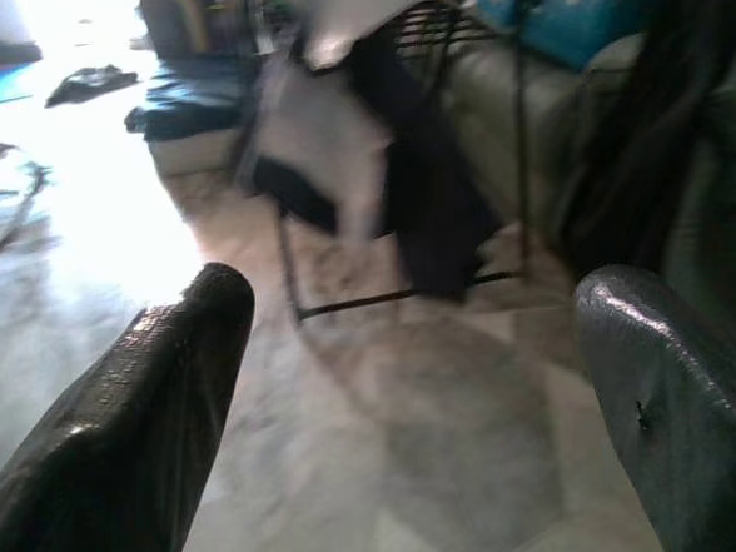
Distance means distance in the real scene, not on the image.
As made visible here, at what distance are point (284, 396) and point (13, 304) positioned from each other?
731 millimetres

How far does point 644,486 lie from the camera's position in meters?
0.075

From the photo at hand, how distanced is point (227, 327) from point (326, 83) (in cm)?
39.5

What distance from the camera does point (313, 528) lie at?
2.641ft

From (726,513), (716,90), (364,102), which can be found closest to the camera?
(726,513)

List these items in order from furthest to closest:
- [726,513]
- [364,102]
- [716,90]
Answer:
[716,90] > [364,102] > [726,513]

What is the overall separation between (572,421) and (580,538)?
0.664 feet

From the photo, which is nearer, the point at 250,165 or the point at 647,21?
the point at 250,165

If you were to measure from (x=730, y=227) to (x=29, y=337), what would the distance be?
1.374 m

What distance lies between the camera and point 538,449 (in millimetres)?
880

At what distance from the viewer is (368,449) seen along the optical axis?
0.889 metres

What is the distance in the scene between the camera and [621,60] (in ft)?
2.994

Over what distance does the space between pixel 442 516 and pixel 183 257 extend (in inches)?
35.19

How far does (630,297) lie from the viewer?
0.083 m

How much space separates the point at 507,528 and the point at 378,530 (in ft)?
0.666

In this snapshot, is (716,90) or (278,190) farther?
(716,90)

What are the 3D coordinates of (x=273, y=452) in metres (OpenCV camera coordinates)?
(-0.163, 0.309, 0.892)

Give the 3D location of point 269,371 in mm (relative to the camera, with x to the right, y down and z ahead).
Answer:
(-195, 191, 1022)

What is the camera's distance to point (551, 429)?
90.7cm

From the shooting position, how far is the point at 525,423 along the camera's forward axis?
0.916 meters

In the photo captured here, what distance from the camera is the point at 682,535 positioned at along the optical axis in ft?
0.218

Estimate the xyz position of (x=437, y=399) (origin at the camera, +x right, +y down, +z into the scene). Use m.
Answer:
(0.133, 0.235, 0.959)

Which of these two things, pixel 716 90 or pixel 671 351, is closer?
pixel 671 351
